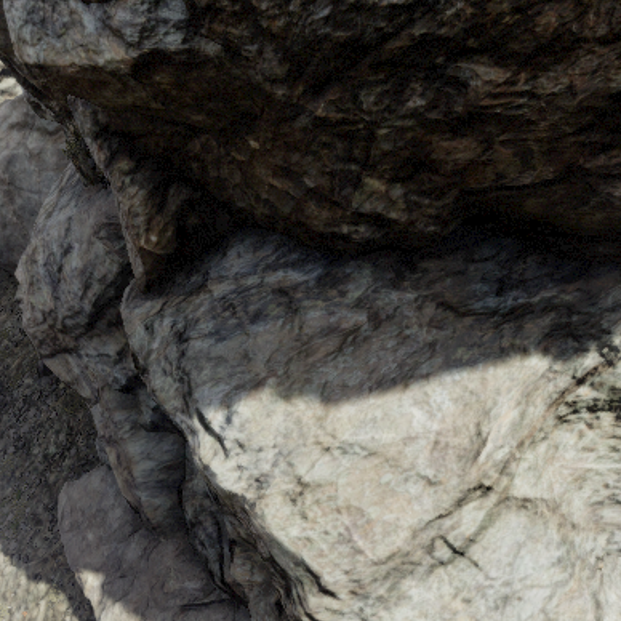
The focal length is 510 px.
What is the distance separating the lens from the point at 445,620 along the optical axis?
3.07m

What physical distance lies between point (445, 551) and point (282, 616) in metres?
1.47

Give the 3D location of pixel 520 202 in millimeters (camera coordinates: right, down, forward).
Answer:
(1137, -571, 3013)

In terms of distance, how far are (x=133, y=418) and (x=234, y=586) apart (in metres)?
2.62

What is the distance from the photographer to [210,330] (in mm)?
3885

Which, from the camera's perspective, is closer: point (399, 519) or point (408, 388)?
point (399, 519)

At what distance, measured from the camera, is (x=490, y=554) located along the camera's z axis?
315cm

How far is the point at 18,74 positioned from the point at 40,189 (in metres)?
8.00

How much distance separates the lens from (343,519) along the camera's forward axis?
10.3 feet

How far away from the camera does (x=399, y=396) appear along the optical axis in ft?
11.1

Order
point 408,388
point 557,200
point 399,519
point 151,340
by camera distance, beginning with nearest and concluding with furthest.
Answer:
point 557,200
point 399,519
point 408,388
point 151,340

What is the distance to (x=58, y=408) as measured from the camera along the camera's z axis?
956 centimetres

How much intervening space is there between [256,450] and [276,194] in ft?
5.83

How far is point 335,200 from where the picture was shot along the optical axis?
3411 millimetres

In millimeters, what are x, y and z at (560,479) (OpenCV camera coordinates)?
(1628, 1125, 3424)

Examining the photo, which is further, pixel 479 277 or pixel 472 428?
pixel 479 277

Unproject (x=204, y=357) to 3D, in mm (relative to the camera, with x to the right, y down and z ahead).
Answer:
(-817, 370, 3808)

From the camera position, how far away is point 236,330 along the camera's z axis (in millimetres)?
3808

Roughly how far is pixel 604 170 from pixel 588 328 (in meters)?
1.19

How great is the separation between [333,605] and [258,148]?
9.62 ft

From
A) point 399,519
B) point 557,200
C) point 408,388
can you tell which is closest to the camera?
point 557,200

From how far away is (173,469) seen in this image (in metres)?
5.99
